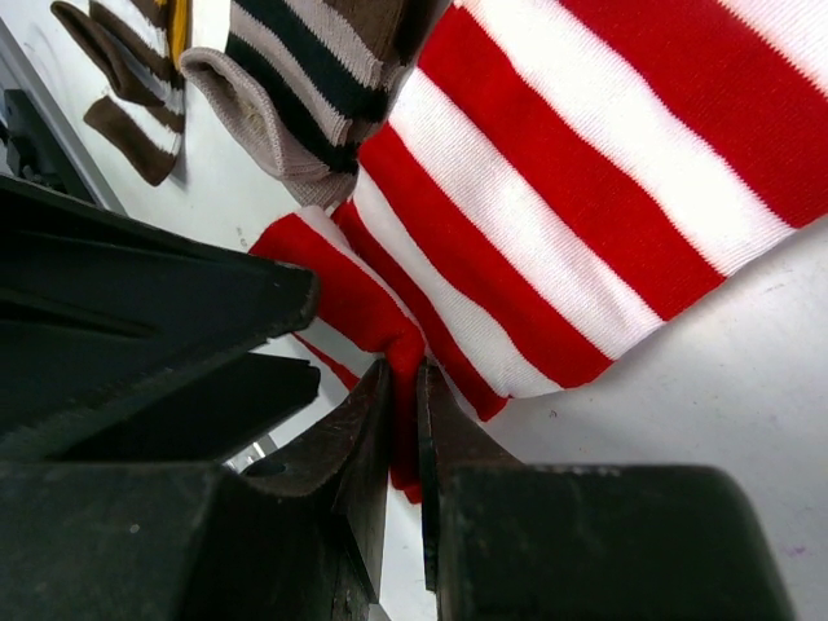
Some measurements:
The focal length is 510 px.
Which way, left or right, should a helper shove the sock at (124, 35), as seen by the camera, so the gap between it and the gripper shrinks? Right
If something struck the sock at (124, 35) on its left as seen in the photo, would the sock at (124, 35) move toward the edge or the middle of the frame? The middle
